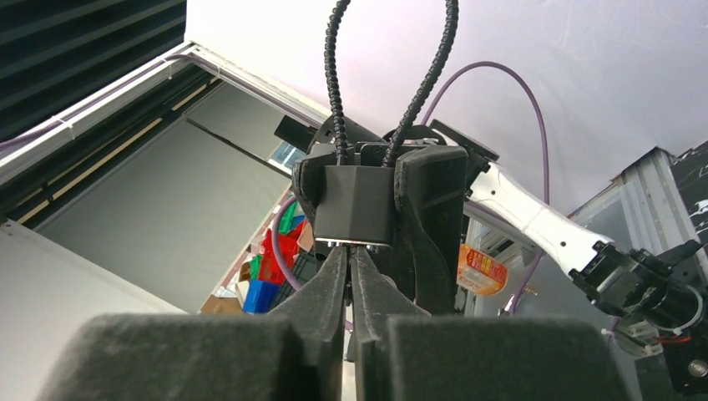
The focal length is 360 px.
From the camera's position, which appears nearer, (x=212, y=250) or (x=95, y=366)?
(x=95, y=366)

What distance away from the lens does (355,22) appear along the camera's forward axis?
67.3cm

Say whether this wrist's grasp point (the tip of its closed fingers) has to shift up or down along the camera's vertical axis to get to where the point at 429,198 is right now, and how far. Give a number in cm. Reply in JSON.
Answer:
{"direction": "up", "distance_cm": 2.2}

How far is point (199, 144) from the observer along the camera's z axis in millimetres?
3191

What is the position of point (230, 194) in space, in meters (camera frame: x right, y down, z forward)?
(-1.029, -0.082, 2.987)

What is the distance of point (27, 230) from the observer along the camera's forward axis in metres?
2.340

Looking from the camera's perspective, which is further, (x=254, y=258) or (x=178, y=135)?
(x=178, y=135)

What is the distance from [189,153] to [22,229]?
4.017 feet

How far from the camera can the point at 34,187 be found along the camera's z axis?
2.356m

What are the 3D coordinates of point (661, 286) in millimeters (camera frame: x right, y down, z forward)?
(356, 95, 415)

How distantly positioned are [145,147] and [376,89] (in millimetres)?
2869

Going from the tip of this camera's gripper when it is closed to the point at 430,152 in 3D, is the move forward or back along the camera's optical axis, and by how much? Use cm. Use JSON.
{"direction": "forward", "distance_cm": 1.9}

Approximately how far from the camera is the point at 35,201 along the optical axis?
240.9cm

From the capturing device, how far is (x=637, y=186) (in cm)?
65.3

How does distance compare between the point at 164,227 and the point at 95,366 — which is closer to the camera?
the point at 95,366

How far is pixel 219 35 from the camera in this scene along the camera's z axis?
0.779 meters

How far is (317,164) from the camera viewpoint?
0.149m

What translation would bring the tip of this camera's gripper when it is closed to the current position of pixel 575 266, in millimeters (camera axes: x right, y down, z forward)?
(282, 60, 306)

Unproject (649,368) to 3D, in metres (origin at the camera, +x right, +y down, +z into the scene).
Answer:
(0.387, 0.215, 0.470)

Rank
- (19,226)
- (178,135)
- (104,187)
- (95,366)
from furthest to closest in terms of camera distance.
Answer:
(178,135)
(104,187)
(19,226)
(95,366)

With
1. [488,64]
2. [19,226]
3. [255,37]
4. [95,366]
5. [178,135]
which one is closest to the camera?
[95,366]

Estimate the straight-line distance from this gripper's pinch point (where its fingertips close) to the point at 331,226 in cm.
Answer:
1.5

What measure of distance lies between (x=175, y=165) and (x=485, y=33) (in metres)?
2.911

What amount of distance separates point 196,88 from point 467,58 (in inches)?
130.26

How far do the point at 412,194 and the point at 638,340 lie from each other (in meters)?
0.554

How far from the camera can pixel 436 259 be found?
0.182 m

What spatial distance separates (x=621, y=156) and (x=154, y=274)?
8.459ft
